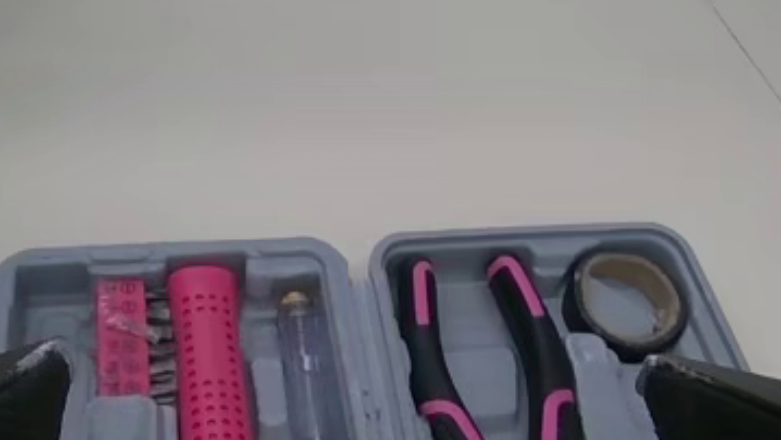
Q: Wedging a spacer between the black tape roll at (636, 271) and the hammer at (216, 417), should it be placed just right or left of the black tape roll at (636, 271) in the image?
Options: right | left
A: left
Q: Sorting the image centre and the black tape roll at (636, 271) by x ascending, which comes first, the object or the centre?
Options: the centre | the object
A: the centre
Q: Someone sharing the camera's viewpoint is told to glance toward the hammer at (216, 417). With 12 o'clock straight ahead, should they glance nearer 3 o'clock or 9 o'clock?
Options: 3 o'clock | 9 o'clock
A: 9 o'clock
